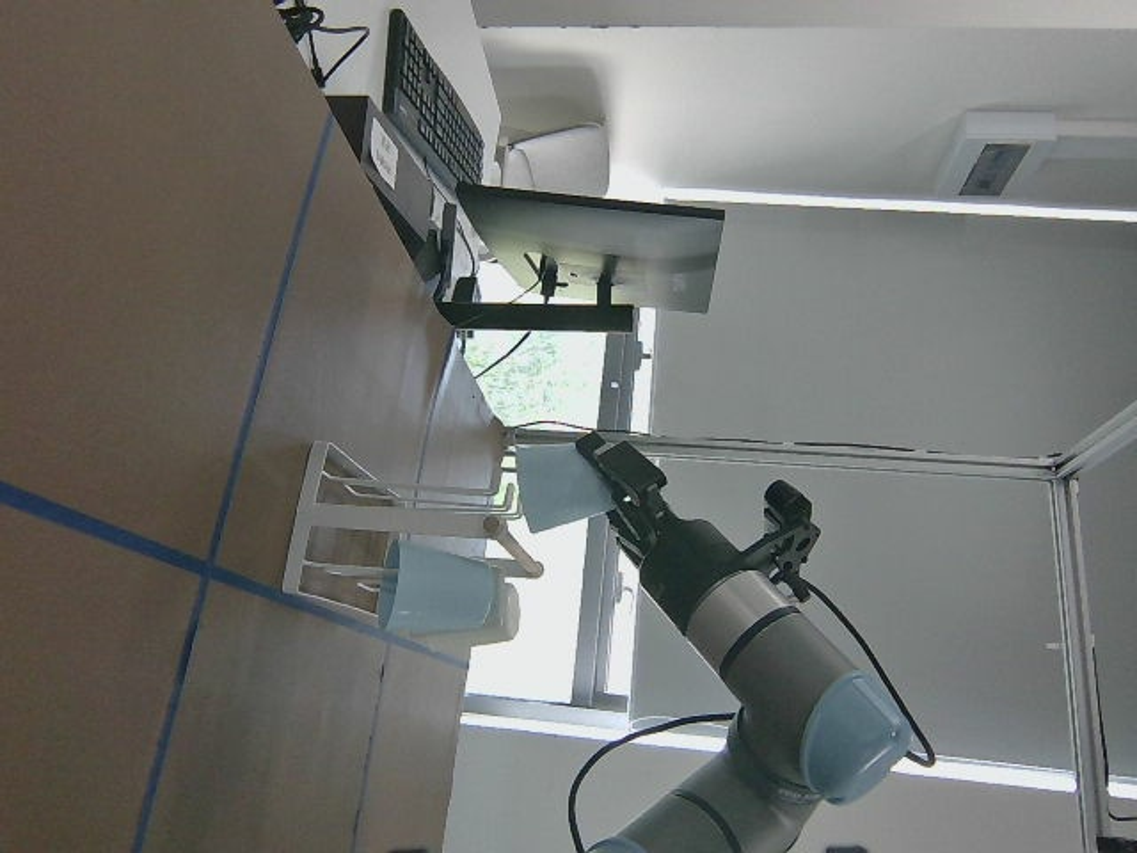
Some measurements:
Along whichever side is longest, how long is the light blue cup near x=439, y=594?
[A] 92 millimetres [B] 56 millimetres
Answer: A
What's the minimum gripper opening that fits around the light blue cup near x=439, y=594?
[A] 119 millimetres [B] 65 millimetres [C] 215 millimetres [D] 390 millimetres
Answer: B
